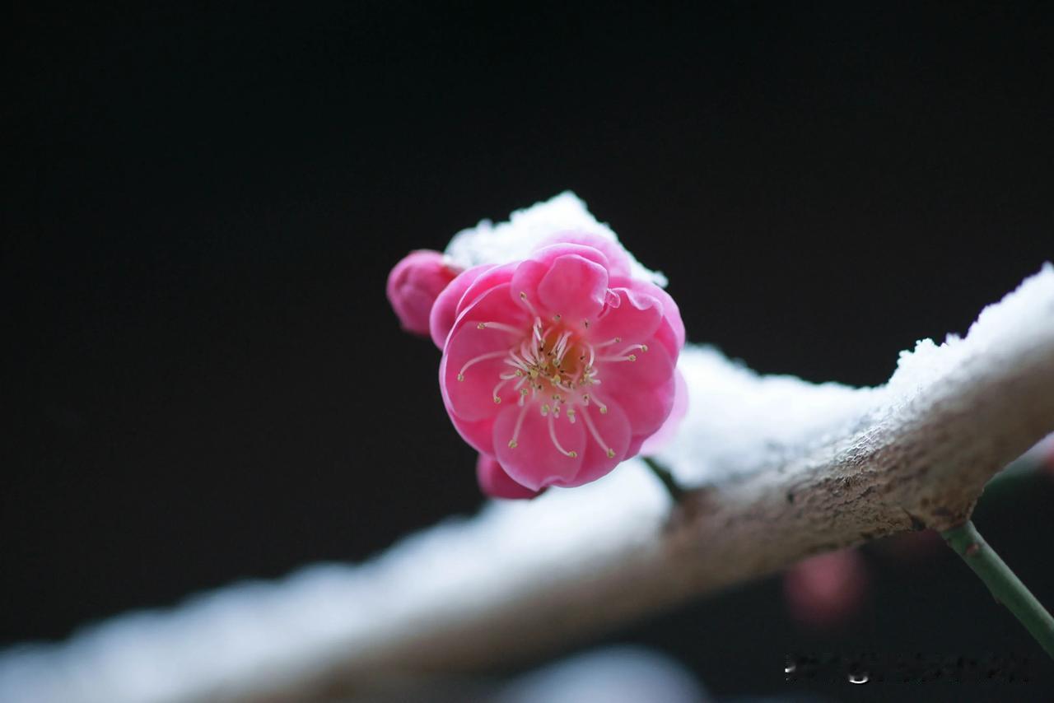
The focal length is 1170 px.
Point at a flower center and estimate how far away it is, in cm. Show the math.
Pixel: (554, 373)
Endpoints: (477, 324), (605, 405)
Size in the image = sqrt((605 - 477)^2 + (405 - 324)^2) = 151 px
Real size: about 1.5 cm
Depth = focal length * real size / size in the image = 1170 * 1.5 / 151 = 11.6 cm
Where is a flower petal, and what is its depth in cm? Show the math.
Pixel: (477, 369)
Endpoints: (470, 420), (488, 293)
Size in the image = sqrt((488 - 470)^2 + (420 - 293)^2) = 128 px
Real size: about 1.2 cm
Depth = focal length * real size / size in the image = 1170 * 1.2 / 128 = 11.0 cm
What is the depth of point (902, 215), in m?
0.151
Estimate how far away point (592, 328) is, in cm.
11.1
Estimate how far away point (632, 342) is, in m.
0.109
